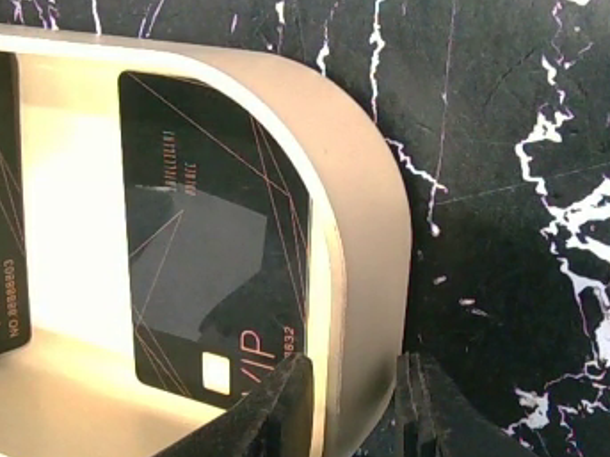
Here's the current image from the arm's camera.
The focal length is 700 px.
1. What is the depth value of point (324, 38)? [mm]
156 mm.
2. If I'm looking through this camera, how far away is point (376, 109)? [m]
0.154 m.
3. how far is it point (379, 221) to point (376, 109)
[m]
0.030 m.
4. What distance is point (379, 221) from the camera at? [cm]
13.6 cm.
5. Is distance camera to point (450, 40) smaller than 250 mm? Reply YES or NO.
YES.
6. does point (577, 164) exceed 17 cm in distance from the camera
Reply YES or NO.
NO.
